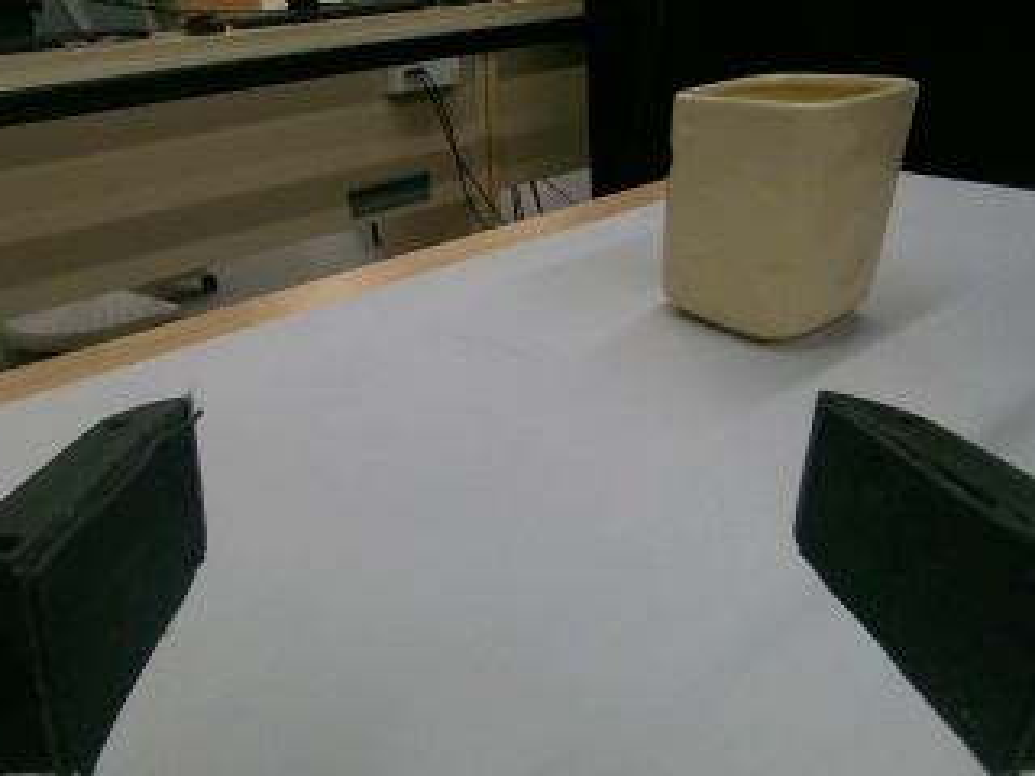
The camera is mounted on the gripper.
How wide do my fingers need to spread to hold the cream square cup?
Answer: 10.1cm
